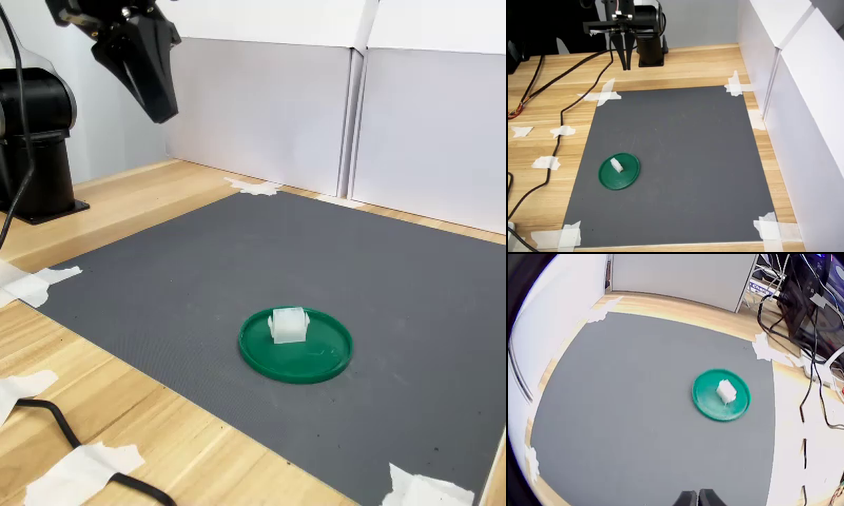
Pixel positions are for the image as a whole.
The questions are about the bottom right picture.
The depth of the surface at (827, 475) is 19.2 cm.
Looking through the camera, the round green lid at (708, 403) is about 26.7 cm away.
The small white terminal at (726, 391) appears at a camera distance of 26.5 cm.
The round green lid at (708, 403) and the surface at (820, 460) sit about 24.0 cm from each other.
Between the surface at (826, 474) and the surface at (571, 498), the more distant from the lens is the surface at (826, 474).
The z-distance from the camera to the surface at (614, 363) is 29.9 cm.
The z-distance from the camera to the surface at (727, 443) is 23.7 cm.
